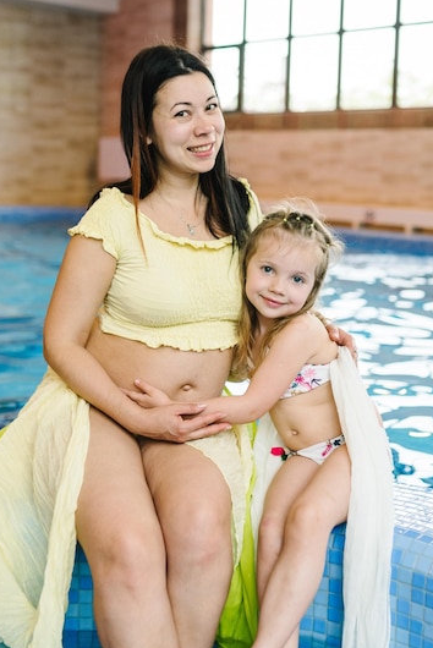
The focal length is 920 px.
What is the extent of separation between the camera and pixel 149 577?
198 cm

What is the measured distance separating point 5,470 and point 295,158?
44.8 feet

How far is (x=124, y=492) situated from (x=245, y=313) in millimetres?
646

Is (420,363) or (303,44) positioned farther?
(303,44)

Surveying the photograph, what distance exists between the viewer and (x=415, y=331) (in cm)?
636

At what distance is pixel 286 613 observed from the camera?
2077 millimetres

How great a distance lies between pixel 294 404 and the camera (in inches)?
97.2

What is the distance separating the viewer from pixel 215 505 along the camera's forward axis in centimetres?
212

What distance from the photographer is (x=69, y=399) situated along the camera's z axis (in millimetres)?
2352

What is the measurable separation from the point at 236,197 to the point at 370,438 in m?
0.78

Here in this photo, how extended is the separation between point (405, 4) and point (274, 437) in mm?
12150

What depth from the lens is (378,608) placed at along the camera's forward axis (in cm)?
223

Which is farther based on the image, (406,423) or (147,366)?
(406,423)

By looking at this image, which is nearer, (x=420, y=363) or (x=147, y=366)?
(x=147, y=366)

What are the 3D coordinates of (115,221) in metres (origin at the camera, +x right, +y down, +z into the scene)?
(-0.26, -0.26, 2.39)

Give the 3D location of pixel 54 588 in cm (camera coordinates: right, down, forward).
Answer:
(-38, 61, 213)

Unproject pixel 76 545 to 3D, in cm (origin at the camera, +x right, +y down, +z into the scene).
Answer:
(-35, 56, 230)

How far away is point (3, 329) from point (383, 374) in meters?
2.63

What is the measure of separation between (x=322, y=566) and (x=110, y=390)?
2.19 feet

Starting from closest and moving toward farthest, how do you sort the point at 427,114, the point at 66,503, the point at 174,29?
the point at 66,503, the point at 427,114, the point at 174,29

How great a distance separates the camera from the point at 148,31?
1757 cm

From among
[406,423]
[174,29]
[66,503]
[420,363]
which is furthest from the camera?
[174,29]

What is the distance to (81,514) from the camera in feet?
6.92
